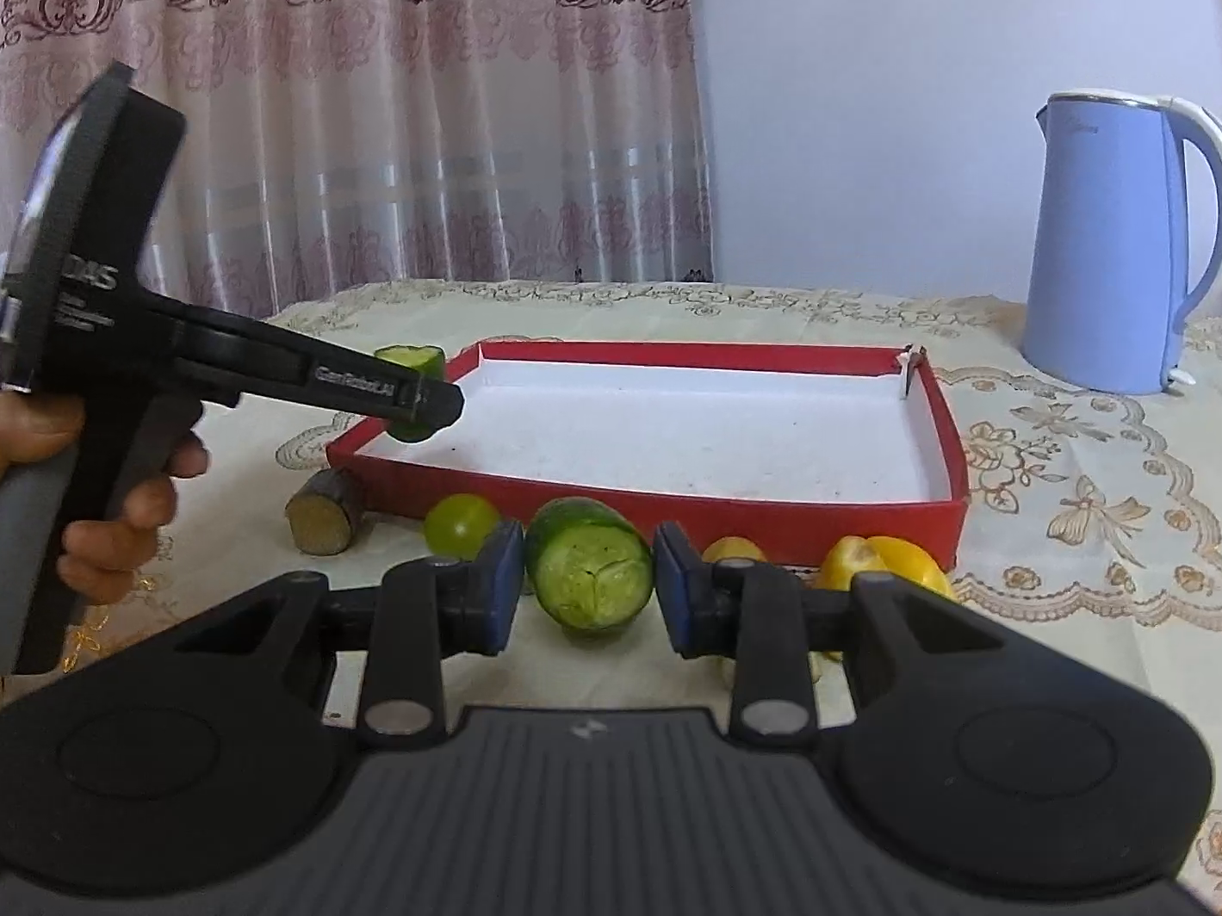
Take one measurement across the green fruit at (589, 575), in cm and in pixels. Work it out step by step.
True size ≈ 2.9 cm
Opposite edges: (589, 499), (589, 633)
Apparent size = 633 - 499 = 134 px
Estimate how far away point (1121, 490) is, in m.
0.26
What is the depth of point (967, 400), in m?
0.39
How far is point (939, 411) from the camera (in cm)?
31.0
